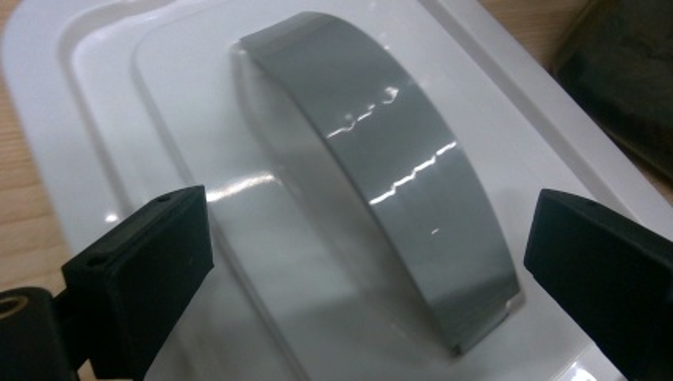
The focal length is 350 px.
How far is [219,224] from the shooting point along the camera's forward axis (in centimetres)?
11.3

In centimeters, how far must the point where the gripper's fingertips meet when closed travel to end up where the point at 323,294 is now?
2.9

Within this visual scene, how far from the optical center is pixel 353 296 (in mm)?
109

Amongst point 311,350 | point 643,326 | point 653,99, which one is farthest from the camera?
point 653,99

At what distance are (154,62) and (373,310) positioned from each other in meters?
0.121

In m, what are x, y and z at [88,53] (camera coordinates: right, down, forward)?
(-0.095, -0.053, 0.130)

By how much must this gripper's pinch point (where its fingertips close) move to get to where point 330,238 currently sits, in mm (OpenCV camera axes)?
(-11, 9, 1)

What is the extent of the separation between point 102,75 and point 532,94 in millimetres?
170

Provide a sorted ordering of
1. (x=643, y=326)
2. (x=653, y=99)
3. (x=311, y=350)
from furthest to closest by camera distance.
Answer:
(x=653, y=99) > (x=311, y=350) > (x=643, y=326)

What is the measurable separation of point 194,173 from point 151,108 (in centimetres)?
3.1

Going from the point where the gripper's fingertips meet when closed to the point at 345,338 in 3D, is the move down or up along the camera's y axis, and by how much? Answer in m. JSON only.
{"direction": "down", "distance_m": 0.038}

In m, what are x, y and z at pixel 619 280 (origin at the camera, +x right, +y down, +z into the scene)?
(0.054, 0.017, 0.065)

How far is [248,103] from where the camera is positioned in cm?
13.0

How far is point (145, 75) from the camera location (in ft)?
0.424

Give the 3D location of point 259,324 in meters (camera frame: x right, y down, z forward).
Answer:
(-0.023, 0.040, 0.104)

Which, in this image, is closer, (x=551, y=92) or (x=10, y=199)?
(x=10, y=199)

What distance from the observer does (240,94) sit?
131mm

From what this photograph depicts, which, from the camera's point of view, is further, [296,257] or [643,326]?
[296,257]

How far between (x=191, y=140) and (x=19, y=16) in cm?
8.7

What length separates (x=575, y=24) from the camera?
14.8 centimetres

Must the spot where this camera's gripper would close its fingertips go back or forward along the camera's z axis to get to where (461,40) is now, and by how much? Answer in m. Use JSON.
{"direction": "forward", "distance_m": 0.038}

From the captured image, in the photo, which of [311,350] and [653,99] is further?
[653,99]

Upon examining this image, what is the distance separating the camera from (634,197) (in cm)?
12.8

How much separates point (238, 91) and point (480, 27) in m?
0.111

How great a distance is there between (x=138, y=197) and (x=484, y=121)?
131 mm

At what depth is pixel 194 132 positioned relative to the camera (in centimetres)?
12.3

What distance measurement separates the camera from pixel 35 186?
0.111 m
